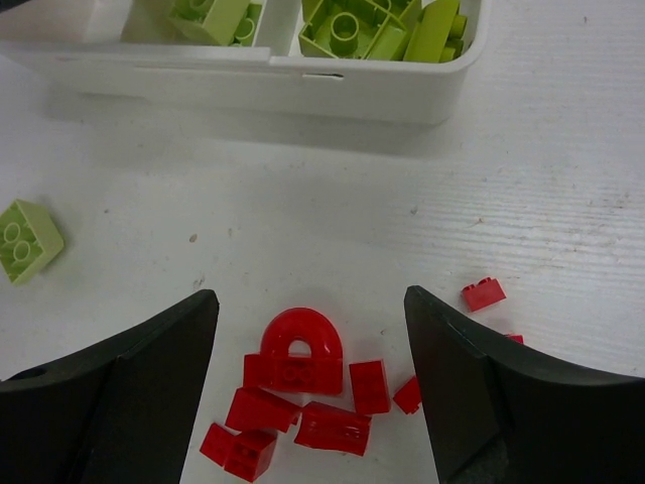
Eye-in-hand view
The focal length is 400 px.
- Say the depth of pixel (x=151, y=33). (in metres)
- Pixel (x=151, y=33) sits about 0.237 m away.
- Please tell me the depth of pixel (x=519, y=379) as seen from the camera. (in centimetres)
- Roughly 6.5 cm from the viewpoint.
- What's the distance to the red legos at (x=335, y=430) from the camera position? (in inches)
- The depth is 7.4 in.
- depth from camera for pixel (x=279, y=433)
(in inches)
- Looks like 8.1 in.
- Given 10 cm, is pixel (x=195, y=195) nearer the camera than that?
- No
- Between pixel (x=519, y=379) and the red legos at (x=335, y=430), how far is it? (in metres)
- 0.143 m
